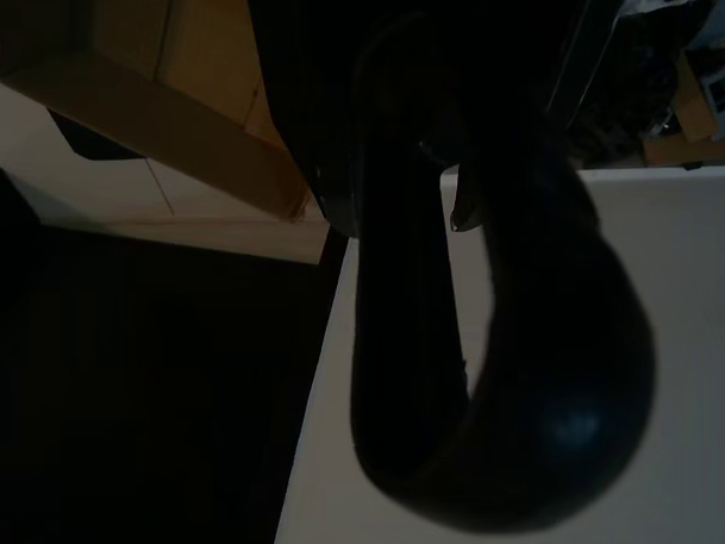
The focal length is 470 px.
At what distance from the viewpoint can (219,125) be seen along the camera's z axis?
542mm

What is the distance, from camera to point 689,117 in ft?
1.346

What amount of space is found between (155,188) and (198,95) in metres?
0.211

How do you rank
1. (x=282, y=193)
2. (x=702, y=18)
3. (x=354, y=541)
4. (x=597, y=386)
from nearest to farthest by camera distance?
1. (x=597, y=386)
2. (x=354, y=541)
3. (x=702, y=18)
4. (x=282, y=193)

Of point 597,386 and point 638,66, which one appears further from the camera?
point 638,66

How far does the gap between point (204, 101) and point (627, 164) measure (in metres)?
0.457

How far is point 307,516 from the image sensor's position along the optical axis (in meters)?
0.293

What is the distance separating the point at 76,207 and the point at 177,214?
0.618 ft

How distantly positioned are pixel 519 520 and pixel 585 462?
13 millimetres

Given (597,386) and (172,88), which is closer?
(597,386)

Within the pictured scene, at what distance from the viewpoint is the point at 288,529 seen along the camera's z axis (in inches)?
11.40

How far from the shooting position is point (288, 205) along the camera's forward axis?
52.4cm

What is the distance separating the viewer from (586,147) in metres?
0.458

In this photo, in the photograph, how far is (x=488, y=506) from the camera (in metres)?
0.052

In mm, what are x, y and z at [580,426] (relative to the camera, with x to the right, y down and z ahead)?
(21, 15, 45)

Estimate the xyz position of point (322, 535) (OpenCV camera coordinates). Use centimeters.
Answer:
(-2.4, 16.2, 28.4)

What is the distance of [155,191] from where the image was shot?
0.695 meters

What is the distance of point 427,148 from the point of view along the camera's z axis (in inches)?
2.51

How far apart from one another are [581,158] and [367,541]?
1.305 feet

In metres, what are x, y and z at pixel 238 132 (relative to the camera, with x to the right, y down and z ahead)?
(-0.142, -0.162, 0.550)

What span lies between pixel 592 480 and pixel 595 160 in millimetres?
478

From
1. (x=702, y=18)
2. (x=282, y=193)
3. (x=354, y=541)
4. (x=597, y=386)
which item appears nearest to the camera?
(x=597, y=386)
